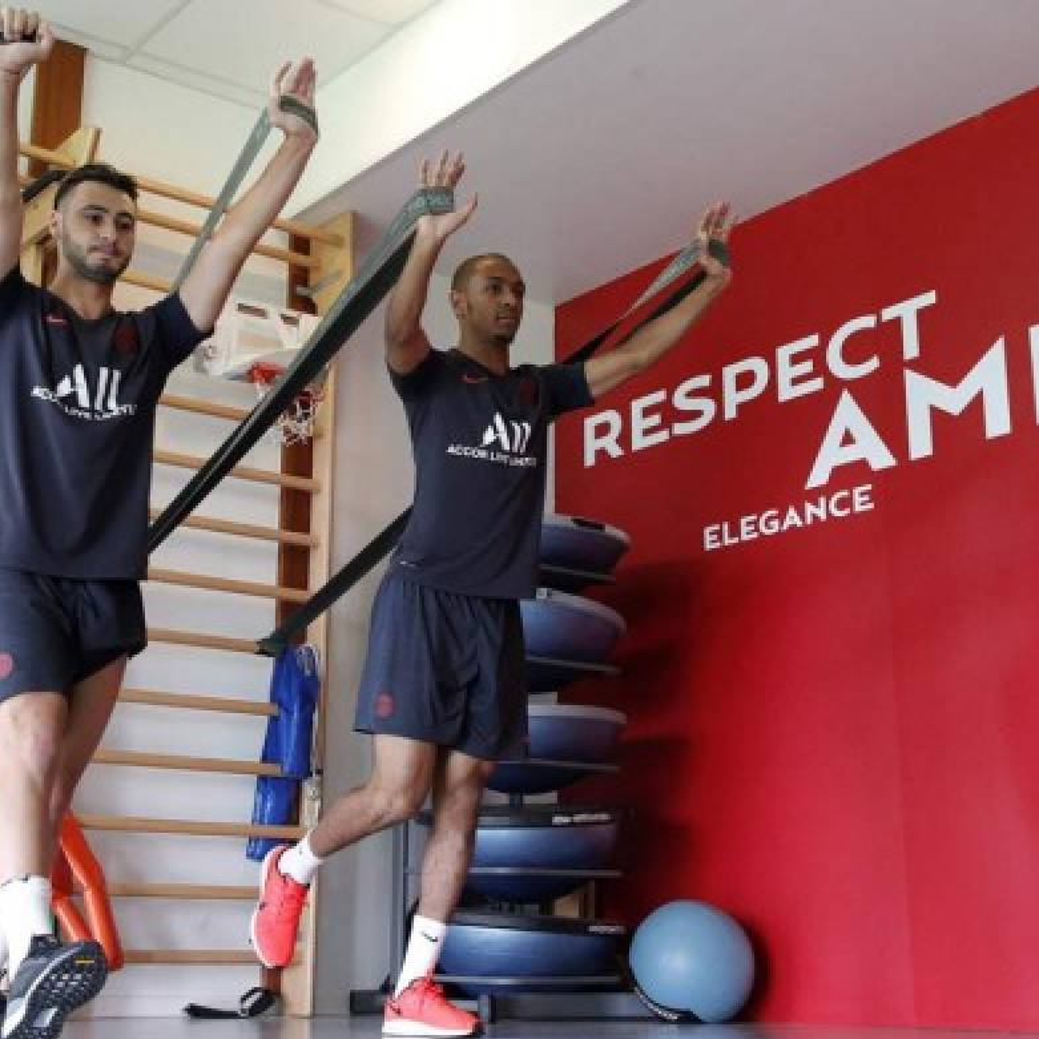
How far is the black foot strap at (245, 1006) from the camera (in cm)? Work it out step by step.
Edge pixels: (188, 1018), (280, 994)
True span: about 25.2 cm
Apparent span = sqrt((280 - 188)^2 + (1018 - 994)^2) = 95 px
Focal length: about 1580 px
Distance = focal length * true span / apparent span = 1580 * 25.2 / 95 = 419.1 cm
